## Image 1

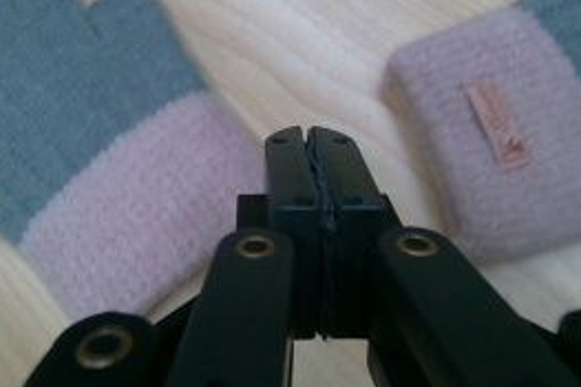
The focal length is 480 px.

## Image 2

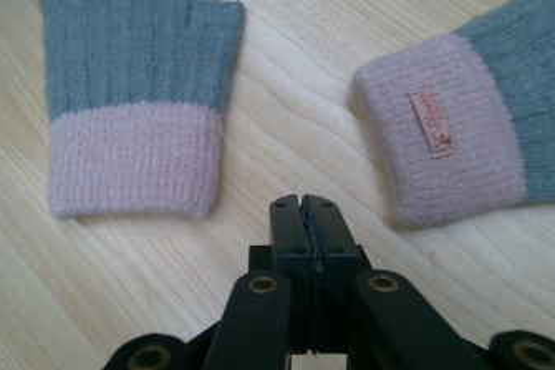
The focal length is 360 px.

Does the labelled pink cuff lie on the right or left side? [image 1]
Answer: right
